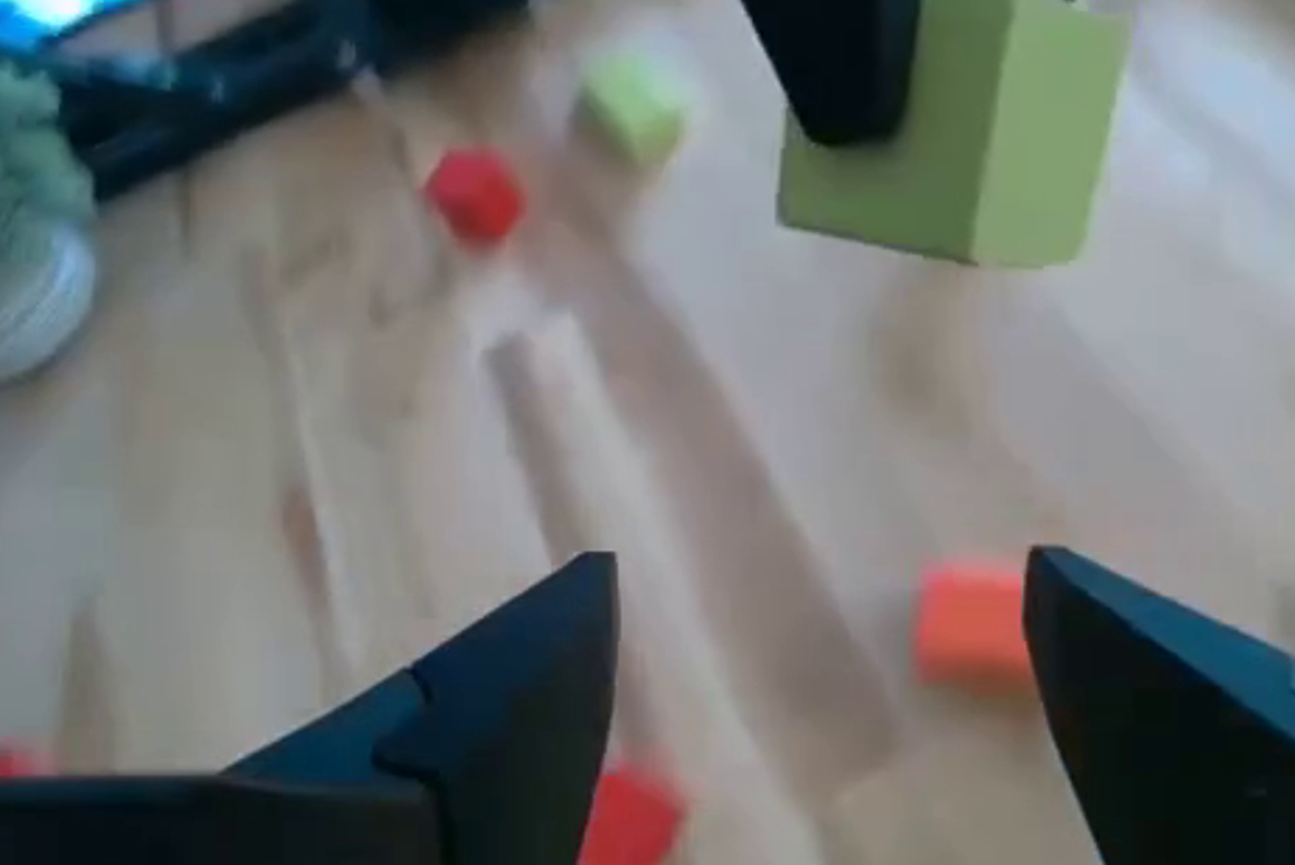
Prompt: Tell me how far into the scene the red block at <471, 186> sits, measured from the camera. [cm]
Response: It's about 41.2 cm away.

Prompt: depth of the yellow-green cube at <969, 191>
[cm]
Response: 11.6 cm or so.

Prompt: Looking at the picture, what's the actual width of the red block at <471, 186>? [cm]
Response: Just about 3.8 cm.

